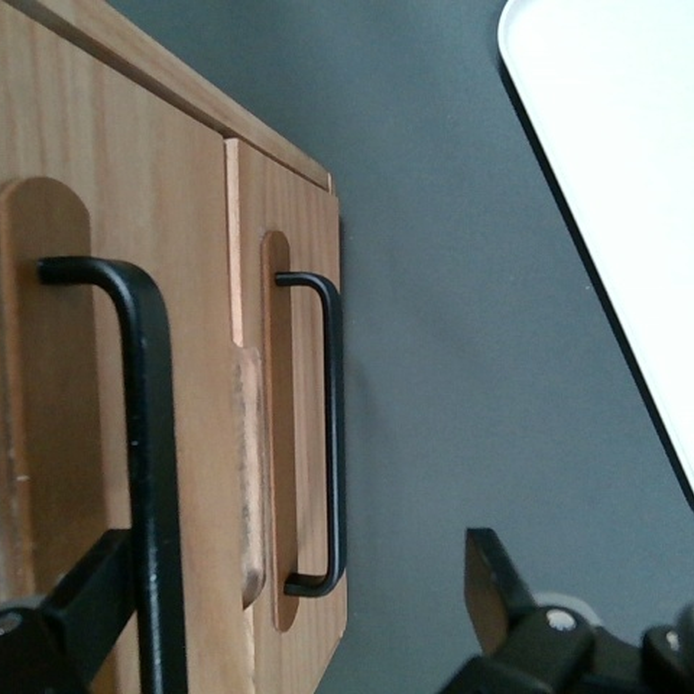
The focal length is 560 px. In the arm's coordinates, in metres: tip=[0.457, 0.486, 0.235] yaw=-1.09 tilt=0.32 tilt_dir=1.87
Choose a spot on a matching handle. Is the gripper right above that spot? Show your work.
Matching handle: pixel (333, 434)
Spot straight below the gripper: (430, 396)
Error right in the picture ≈ -0.029 m
Error up in the picture ≈ 0.001 m
Picture right, in the arm's axes = (cos(yaw), sin(yaw)) = (cos(-1.09), sin(-1.09)) = (0.462, -0.887)
Picture up, in the arm's axes = (-sin(yaw), cos(yaw)) = (0.887, 0.462)
Move = error right · picture right + error up · picture up = -0.029 · (0.462, -0.887) + 0.001 · (0.887, 0.462) = (-0.013, 0.026) m
Goal = tip + move = (0.457, 0.486) + (-0.013, 0.026) = (0.444, 0.512) m
Length of the move = √((-0.013)² + 0.026²) = 0.029 m
Lined up (within 0.02 m)? 0.029 ≥ 0.02, so no
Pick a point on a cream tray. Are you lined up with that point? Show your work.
Cream tray: pixel (642, 174)
Spot straight below the gripper: (430, 396)
Error right in the picture ≈ 0.134 m
Error up in the picture ≈ 0.144 m
Picture right, in the arm's axes = (cos(yaw), sin(yaw)) = (cos(-1.09), sin(-1.09)) = (0.462, -0.887)
Picture up, in the arm's axes = (-sin(yaw), cos(yaw)) = (0.887, 0.462)
Move = error right · picture right + error up · picture up = 0.134 · (0.462, -0.887) + 0.144 · (0.887, 0.462) = (0.190, -0.052) m
Goal = tip + move = (0.457, 0.486) + (0.190, -0.052) = (0.647, 0.434) m
Length of the move = √(0.190² + (-0.052)²) = 0.197 m
Lined up (within 0.02 m)? 0.197 ≥ 0.02, so no
